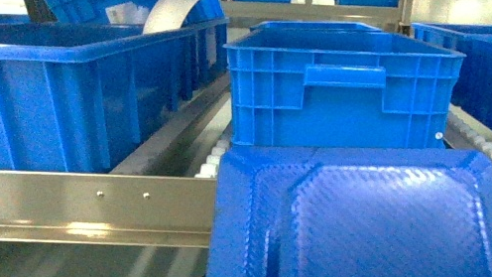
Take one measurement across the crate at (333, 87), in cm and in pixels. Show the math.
Physical size ~ 29.2 cm
Edge pixels: (231, 86), (451, 90)
Apparent size = sqrt((451 - 231)**2 + (90 - 86)**2) = 220 px
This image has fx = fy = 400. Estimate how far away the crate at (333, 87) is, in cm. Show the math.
Depth = focal length * physical size / apparent size = 400 * 29.2 / 220 = 53.1 cm
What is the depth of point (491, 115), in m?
0.769
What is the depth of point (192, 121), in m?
0.716
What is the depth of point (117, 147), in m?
0.550
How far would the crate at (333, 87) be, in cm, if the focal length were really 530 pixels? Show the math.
Depth = focal length * physical size / apparent size = 530 * 29.2 / 220 = 70.3 cm
